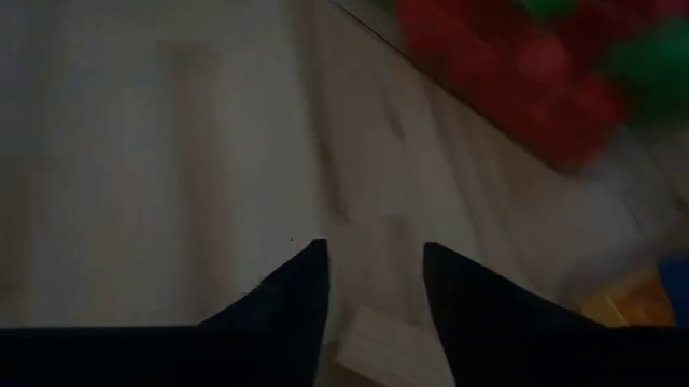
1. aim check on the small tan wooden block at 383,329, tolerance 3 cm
No
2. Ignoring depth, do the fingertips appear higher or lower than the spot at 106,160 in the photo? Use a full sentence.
The fingertips are lower in the photo.
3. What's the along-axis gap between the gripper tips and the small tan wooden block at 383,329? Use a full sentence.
The forward offset of the small tan wooden block at 383,329 from the gripper's fingertips along the gripper's axis is 3.3 cm.
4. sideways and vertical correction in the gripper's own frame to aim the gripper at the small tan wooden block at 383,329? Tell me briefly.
Move the gripper 0.6 cm right and 5.9 cm down.
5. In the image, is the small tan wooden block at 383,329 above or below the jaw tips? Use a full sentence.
The small tan wooden block at 383,329 appears below the jaw tips in the image.
